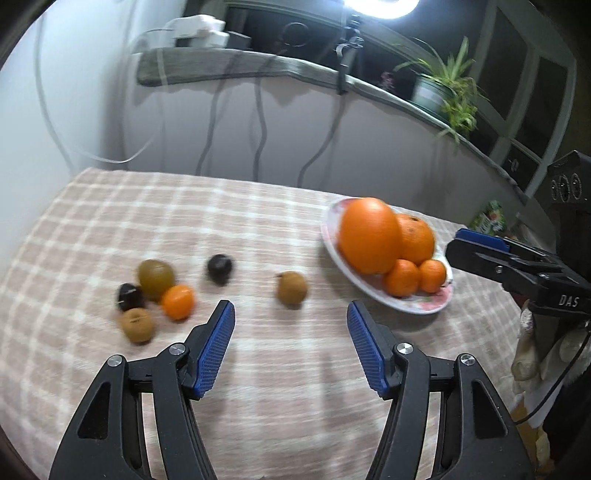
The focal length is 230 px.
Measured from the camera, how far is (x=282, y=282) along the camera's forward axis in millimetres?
185

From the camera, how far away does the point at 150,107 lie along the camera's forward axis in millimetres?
342

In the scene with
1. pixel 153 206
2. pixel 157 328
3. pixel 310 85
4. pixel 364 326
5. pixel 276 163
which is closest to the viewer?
pixel 364 326

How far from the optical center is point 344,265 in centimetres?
19.7

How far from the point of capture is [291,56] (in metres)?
0.378

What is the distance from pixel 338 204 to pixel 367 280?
10.5 centimetres

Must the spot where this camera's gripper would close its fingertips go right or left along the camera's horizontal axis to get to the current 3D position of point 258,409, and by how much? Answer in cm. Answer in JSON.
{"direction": "left", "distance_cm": 2.1}

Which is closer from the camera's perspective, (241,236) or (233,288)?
(233,288)

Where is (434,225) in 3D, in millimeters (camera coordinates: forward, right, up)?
(391, 290, 40)

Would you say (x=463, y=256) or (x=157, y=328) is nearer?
(x=463, y=256)

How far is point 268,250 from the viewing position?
23.3 centimetres

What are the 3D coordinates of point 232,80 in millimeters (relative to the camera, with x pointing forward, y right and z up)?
(342, -112, 317)

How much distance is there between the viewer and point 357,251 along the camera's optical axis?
7.72 inches

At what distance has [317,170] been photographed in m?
0.518

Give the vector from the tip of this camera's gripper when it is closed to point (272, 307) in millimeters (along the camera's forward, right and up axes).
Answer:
(56, -15, -18)

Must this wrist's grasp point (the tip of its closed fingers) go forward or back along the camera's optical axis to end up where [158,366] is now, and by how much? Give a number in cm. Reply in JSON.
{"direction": "back", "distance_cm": 7.0}

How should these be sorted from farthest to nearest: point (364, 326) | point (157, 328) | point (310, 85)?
point (310, 85) > point (157, 328) > point (364, 326)

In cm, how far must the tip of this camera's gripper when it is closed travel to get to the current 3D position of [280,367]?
5.7

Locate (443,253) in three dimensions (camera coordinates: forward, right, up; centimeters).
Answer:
(32.8, 26.3, -1.3)

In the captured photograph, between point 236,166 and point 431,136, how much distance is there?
0.500 metres

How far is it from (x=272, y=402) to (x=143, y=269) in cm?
13.7

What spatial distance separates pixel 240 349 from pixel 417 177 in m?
0.624

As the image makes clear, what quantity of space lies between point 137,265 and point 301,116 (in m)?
0.411

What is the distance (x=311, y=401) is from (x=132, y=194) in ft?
0.979

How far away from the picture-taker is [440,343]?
19.1cm

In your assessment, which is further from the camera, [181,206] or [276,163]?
[276,163]

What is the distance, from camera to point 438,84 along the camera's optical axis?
1.303 ft
